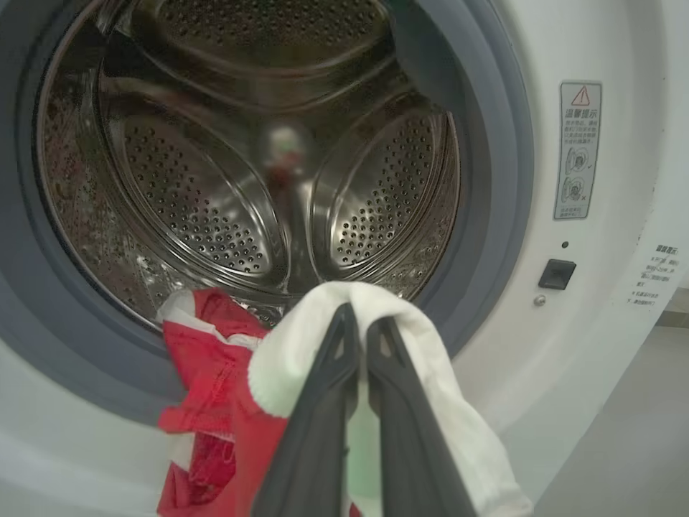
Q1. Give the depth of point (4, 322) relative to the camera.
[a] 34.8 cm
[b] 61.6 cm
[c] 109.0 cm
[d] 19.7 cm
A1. [d]

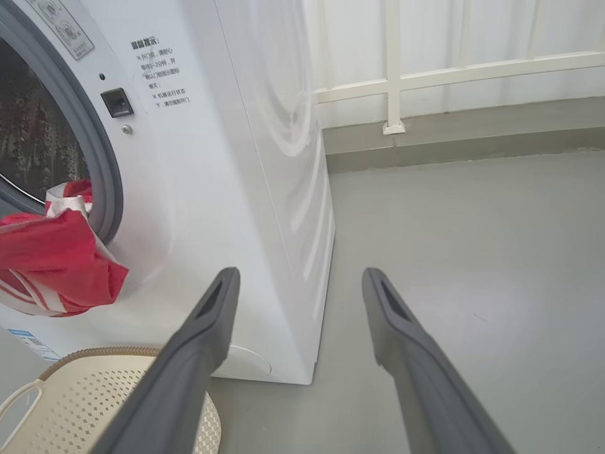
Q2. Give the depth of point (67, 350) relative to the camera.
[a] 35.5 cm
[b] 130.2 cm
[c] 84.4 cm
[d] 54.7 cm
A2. [d]

